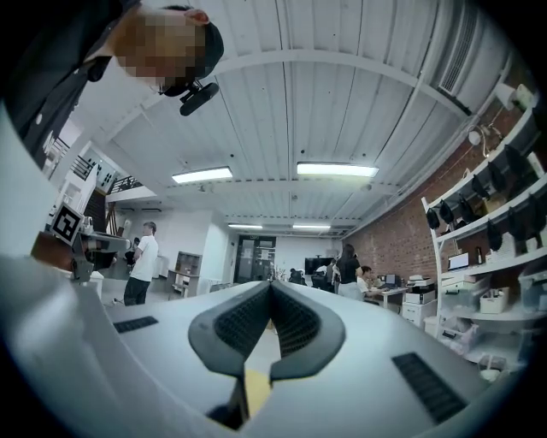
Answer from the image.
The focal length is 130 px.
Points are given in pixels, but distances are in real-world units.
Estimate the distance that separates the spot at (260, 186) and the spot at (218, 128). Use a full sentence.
The distance from the spot at (260, 186) to the spot at (218, 128) is 4.5 feet.
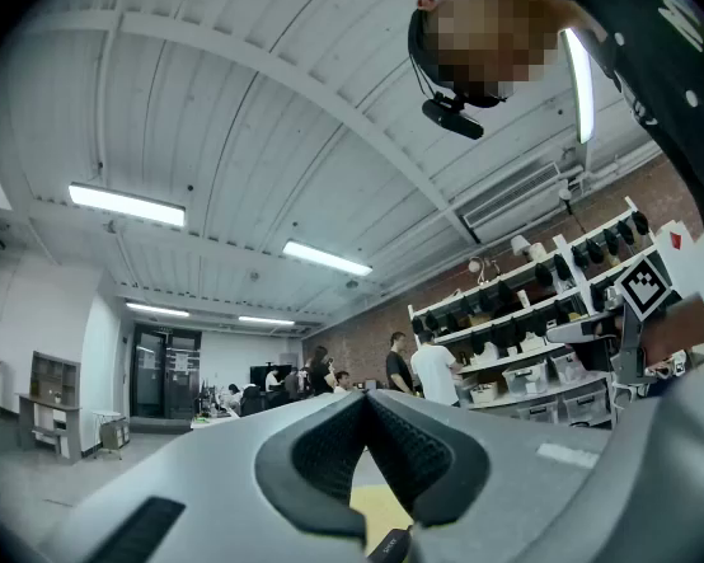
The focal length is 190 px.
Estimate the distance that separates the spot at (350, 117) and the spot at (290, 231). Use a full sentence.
The distance from the spot at (350, 117) to the spot at (290, 231) is 4.9 feet.
